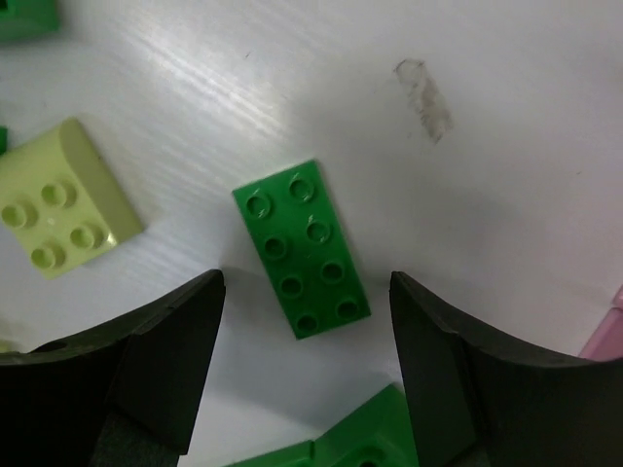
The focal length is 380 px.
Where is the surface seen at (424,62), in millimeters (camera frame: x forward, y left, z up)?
(131, -36, 58)

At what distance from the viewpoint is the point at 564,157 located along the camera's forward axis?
0.457 feet

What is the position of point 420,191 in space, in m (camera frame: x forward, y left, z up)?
(0.143, -0.037, 0.015)

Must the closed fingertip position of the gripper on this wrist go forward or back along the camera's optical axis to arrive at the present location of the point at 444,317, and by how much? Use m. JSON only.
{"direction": "back", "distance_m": 0.054}

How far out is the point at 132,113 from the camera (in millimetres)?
136

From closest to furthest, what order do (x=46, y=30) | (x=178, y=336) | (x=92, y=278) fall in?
1. (x=178, y=336)
2. (x=46, y=30)
3. (x=92, y=278)

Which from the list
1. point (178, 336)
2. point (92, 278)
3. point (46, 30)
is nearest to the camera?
point (178, 336)

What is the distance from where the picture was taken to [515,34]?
0.128 metres

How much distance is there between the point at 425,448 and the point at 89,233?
0.394 ft

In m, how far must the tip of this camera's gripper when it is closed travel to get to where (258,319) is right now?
0.027

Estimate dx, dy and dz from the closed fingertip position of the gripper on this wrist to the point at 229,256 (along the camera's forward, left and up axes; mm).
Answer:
(1, 30, 9)

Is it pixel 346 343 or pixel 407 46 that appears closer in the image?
pixel 407 46

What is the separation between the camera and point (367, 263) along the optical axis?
0.150m

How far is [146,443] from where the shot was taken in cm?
8.5

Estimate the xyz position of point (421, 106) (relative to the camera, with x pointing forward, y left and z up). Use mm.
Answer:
(135, -36, 44)

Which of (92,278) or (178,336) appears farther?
(92,278)

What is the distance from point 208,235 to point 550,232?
0.434ft

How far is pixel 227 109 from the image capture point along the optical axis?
135 mm

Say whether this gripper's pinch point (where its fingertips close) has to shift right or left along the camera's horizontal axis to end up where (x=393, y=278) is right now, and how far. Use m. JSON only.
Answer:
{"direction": "right", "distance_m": 0.033}

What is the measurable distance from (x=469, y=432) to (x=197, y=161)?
0.119m

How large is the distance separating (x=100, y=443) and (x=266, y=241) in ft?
0.255

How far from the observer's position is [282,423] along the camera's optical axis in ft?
0.559

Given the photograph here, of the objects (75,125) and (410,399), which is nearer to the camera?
(410,399)

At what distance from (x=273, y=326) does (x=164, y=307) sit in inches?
2.51

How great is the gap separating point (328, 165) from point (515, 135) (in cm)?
6.9

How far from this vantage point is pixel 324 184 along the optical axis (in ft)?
0.466

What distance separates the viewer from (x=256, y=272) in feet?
0.498
